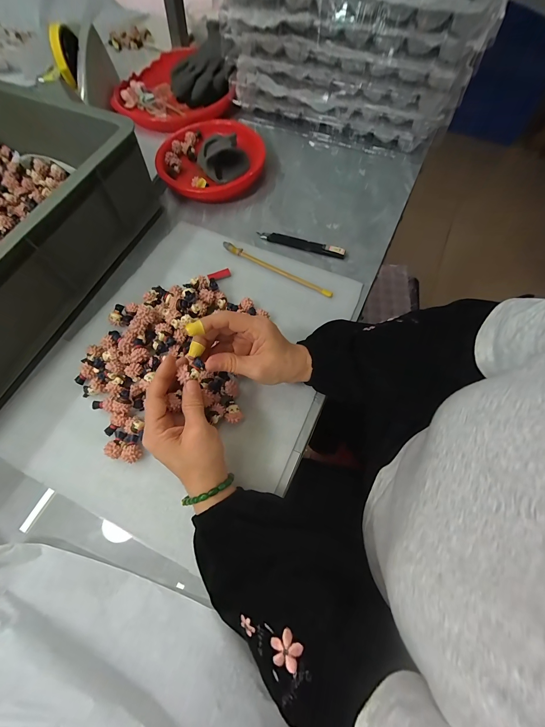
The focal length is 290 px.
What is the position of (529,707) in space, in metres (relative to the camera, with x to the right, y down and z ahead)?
(0.116, 0.155, 0.129)

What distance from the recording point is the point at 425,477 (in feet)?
0.83

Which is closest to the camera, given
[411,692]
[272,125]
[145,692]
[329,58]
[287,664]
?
[411,692]

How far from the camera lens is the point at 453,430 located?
24.5 cm

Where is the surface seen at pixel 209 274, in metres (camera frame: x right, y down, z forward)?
(-0.092, -0.131, 0.424)

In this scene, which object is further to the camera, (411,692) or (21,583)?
(21,583)

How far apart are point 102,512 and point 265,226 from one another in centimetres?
44.9

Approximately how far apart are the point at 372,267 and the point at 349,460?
35.0cm

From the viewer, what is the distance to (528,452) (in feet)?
0.61

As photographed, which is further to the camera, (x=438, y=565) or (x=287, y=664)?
(x=287, y=664)

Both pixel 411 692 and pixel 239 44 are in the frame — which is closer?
pixel 411 692

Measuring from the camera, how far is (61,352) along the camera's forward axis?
0.39 meters

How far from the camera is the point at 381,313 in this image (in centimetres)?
106.2

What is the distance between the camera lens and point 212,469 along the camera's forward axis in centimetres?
25.0

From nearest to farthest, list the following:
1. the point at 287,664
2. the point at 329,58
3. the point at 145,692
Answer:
the point at 287,664 → the point at 145,692 → the point at 329,58

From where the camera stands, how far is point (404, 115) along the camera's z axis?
0.49 m

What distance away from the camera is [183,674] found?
0.818 feet

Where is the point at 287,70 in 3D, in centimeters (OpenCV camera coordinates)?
(2.6, -50.9, 49.8)

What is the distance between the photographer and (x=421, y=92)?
0.46m

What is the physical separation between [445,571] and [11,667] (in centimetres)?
35.5

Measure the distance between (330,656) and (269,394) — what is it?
0.23 metres

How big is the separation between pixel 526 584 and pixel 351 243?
1.388 feet

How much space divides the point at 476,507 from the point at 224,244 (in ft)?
1.41
